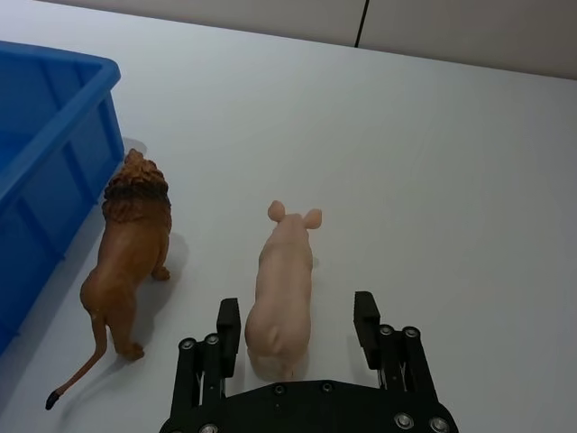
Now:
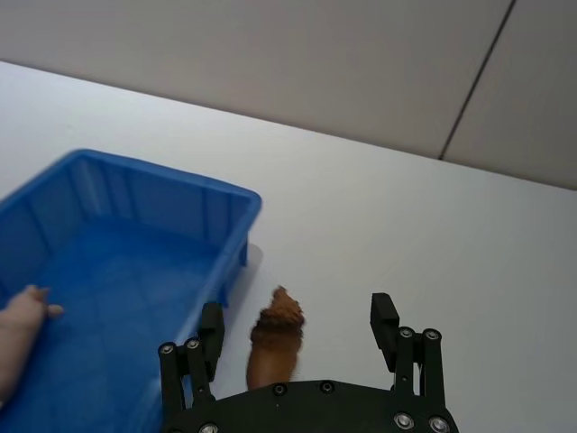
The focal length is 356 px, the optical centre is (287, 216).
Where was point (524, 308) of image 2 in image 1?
[438, 175]
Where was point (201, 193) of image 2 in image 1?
[40, 67]
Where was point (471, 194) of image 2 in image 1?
[387, 77]
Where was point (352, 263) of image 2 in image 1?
[252, 149]
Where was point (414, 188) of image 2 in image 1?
[325, 74]
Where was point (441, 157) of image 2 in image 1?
[356, 45]
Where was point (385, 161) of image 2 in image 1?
[293, 51]
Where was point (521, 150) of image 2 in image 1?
[436, 27]
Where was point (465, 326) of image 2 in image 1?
[377, 196]
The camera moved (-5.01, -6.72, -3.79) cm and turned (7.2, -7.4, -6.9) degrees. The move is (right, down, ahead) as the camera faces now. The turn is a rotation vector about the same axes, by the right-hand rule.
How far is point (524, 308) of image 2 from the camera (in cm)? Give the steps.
Match in image 1: (438, 175)
Lens distortion: small
With the camera's turn undone = (438, 175) rotated by (-7.2, 7.4, 6.9) degrees = (496, 241)
Disparity in y = 241 - 308 = -67 px
Pixels from centre = 241 - 216 = 25 px
Depth = (focal length * move down - pixels from centre * move ahead) / disparity = (356 * (-6.72) - 25 * (-3.79)) / (-67) = (-2392.32 - (-94.75)) / (-67) = -2297.57 / (-67) = 34.3 cm
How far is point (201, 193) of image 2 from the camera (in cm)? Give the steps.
Match in image 1: (40, 67)
Lens distortion: small
With the camera's turn undone = (40, 67) rotated by (-7.2, 7.4, 6.9) degrees = (126, 103)
Disparity in y = 103 - 193 = -90 px
Pixels from centre = 103 - 216 = -113 px
Depth = (focal length * move down - pixels from centre * move ahead) / disparity = (356 * (-6.72) - (-113) * (-3.79)) / (-90) = (-2392.32 - 428.27) / (-90) = -2820.59 / (-90) = 31.3 cm
